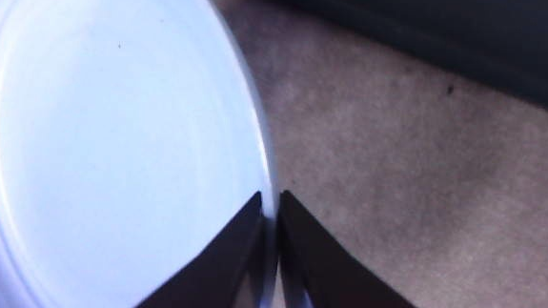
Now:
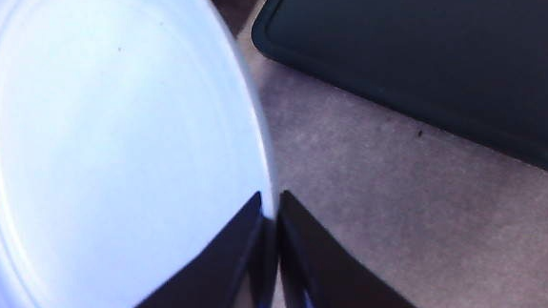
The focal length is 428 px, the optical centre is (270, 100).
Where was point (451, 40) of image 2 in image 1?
out of view
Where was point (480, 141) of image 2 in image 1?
[534, 103]
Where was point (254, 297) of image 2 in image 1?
on the gripper
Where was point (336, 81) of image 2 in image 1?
[340, 20]
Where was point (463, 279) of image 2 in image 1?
[499, 282]
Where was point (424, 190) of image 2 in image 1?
[453, 165]
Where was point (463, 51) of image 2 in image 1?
out of view
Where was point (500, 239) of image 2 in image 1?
out of view
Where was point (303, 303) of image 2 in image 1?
on the gripper
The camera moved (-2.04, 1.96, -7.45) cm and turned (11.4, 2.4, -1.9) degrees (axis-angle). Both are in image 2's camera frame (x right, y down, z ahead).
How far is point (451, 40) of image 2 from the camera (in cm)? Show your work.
In image 1: out of view, so can't triangulate
Estimated depth: about 31.4 cm
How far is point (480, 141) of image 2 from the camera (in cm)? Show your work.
In image 1: (534, 103)
Lens distortion: small
Corrected for the turn = (534, 103) rotated by (-11.4, -2.4, 1.9) degrees = (514, 197)
Parallax in y = 197 - 141 = 56 px
Pixels from centre = 197 - 100 = 97 px
Depth = (focal length * move down - pixels from centre * move ahead) / parallax = (428 * 1.96 - 97 * (-7.45)) / 56 = (838.88 - (-722.65)) / 56 = 1561.53 / 56 = 27.9 cm
